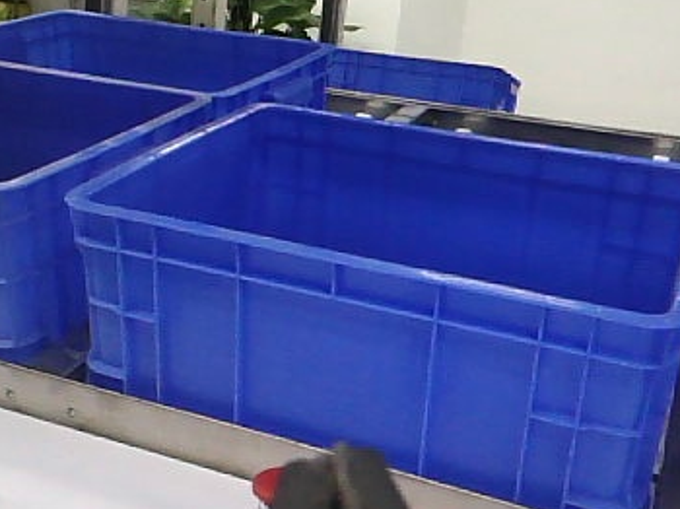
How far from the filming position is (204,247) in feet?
2.086

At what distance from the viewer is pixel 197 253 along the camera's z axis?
25.19 inches

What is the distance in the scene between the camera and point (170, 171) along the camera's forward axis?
786mm

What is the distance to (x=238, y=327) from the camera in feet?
2.134

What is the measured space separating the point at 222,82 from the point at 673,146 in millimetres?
680

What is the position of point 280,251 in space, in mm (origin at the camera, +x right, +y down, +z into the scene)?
(-38, -2, 615)

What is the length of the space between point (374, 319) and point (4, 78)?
0.628 meters

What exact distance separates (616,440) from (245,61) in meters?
0.832

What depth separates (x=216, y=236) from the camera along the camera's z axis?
2.063 ft

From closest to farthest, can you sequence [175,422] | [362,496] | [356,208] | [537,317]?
[362,496] < [537,317] < [175,422] < [356,208]

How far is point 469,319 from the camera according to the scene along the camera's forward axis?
0.584 metres

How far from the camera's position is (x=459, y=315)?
585 mm

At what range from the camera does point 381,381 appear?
626mm

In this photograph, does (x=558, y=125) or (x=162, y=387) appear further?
(x=558, y=125)

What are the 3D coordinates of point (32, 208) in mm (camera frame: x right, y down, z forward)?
(-233, -34, 720)

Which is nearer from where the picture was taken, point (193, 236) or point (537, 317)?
point (537, 317)

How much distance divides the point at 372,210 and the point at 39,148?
0.394 meters

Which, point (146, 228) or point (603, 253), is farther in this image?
point (603, 253)

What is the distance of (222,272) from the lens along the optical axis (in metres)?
0.637

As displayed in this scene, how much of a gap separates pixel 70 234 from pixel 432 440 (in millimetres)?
339

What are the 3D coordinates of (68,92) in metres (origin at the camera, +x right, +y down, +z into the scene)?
(-0.289, -0.173, 1.018)

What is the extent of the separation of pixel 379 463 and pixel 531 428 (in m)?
0.505

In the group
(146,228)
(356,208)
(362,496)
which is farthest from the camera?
(356,208)
